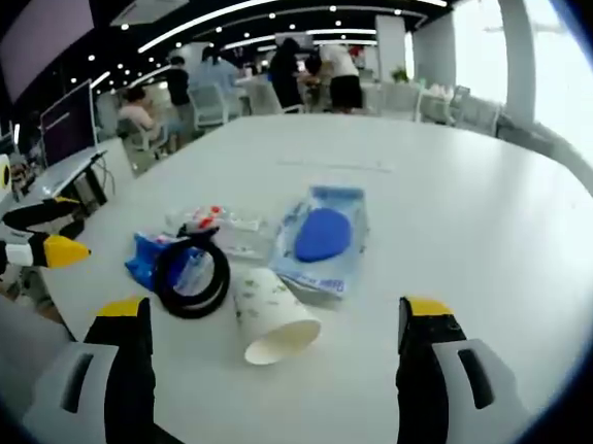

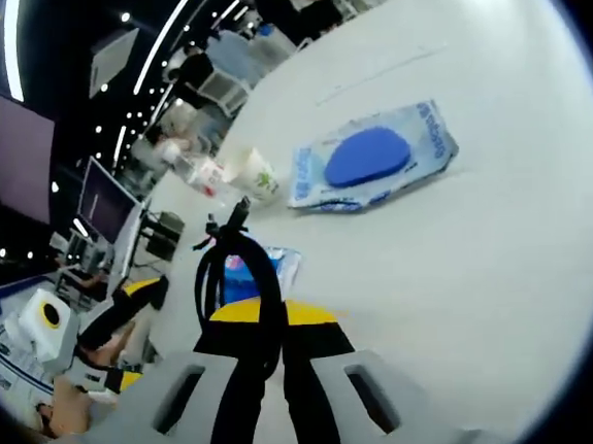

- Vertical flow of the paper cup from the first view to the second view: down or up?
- up
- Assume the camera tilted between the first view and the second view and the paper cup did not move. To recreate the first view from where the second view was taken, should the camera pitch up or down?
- up
